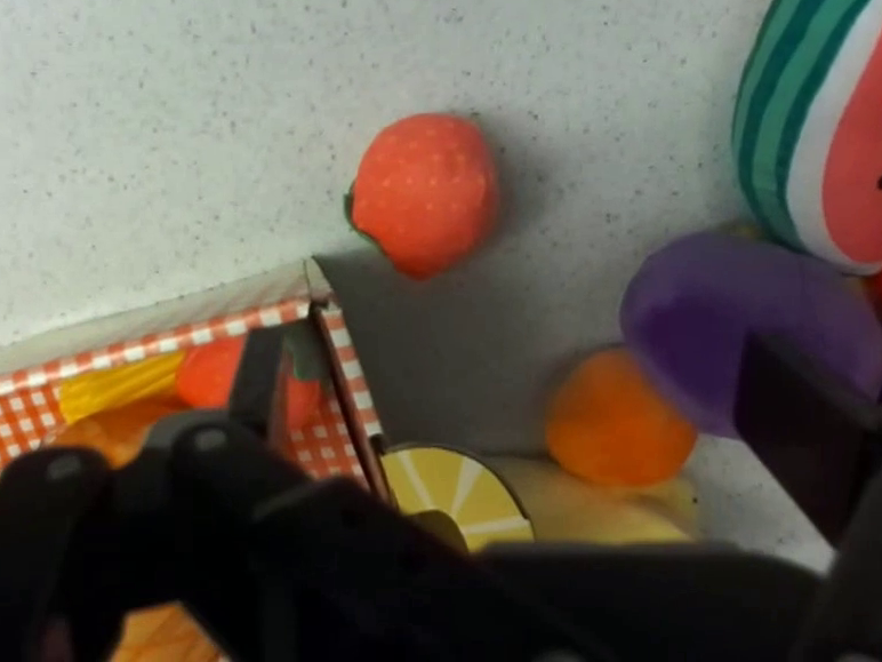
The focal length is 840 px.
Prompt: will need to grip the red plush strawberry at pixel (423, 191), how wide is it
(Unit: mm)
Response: 52

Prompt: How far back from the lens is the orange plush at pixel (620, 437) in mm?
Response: 312

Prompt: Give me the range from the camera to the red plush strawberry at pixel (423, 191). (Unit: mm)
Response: 282

